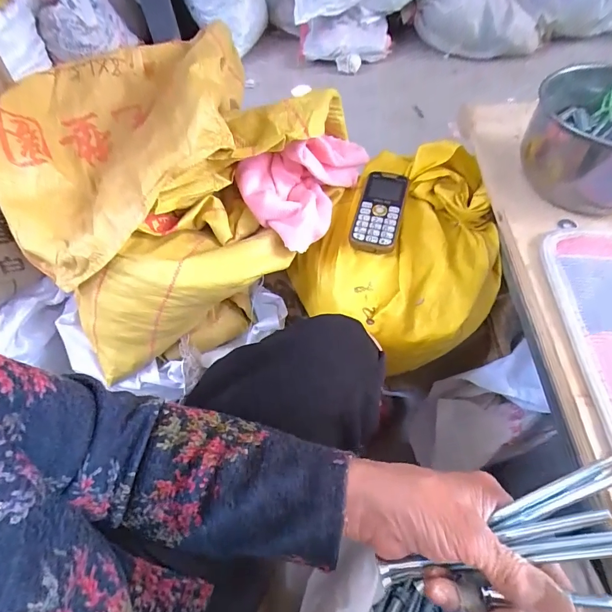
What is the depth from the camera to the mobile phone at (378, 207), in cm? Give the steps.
Edge pixels: (390, 173), (369, 252)
True span parallel to the image plane ≈ 11.0 cm
Apparent span = √((390 − 369)² + (252 − 173)²) = 82 px
Focal length ≈ 380 px
Depth = focal length × true span ÷ apparent span = 380 × 11.0 ÷ 82 = 51.0 cm
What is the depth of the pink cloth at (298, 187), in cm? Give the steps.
Edge pixels: (354, 142), (289, 250)
True span parallel to the image plane ≈ 16.7 cm
Apparent span = √((354 − 289)² + (250 − 142)²) = 126 px
Depth = focal length × true span ÷ apparent span = 380 × 16.7 ÷ 126 = 50.4 cm
